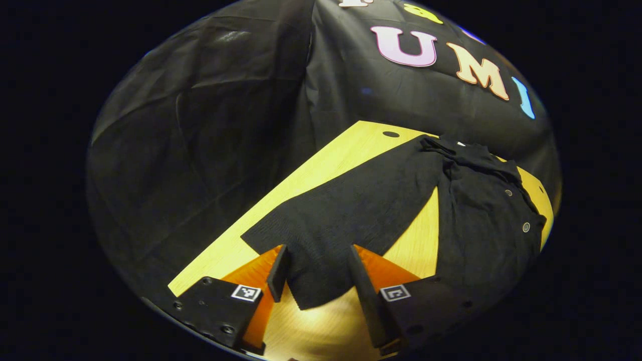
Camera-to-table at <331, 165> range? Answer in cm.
27.2 cm
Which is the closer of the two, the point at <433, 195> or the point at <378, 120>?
The point at <433, 195>
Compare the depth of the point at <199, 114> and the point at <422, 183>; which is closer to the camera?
The point at <422, 183>
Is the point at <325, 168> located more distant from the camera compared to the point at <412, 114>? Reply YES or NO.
NO
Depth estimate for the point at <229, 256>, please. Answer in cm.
12.8 cm
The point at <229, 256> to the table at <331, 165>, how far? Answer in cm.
21.9 cm
